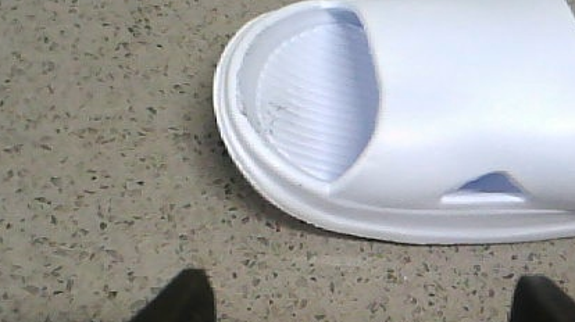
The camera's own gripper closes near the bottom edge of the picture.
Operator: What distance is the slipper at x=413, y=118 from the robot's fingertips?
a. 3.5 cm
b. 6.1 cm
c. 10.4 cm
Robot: c. 10.4 cm
